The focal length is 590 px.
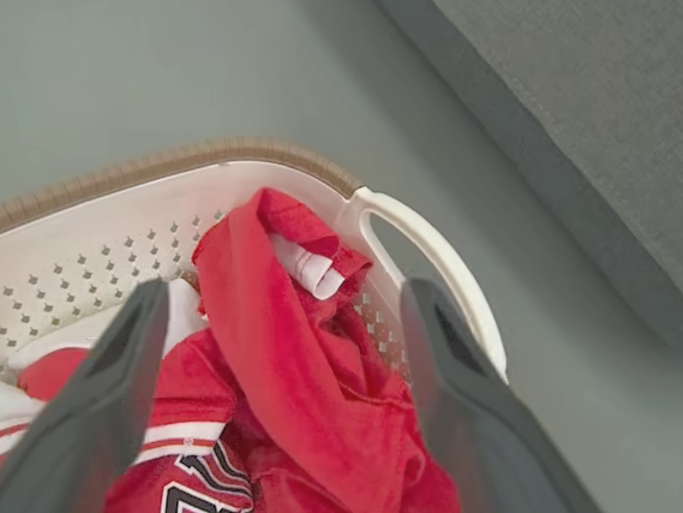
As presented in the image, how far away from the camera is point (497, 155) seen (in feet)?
1.696

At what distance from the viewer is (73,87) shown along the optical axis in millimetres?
440

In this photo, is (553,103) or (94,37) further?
(94,37)

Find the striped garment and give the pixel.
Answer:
[177, 493]

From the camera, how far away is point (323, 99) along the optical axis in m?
0.503

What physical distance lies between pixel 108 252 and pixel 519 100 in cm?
28.9

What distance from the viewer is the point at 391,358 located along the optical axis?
31.8 cm

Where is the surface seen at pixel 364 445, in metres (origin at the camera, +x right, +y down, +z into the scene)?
(0.010, 0.080, 0.246)

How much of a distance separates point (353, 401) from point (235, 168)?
13.0cm

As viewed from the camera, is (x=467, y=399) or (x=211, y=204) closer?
(x=467, y=399)

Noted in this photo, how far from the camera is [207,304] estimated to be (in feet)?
0.938

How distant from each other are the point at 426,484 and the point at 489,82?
11.34 inches

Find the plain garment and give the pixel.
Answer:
(280, 336)

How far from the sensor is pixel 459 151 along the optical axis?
20.09 inches

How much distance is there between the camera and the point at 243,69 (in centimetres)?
49.4

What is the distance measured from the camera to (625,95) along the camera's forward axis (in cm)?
34.4

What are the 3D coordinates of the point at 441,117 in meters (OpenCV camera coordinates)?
(0.086, -0.122, 0.521)

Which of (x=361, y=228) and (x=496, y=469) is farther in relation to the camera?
(x=361, y=228)

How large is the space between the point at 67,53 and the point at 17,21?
53mm
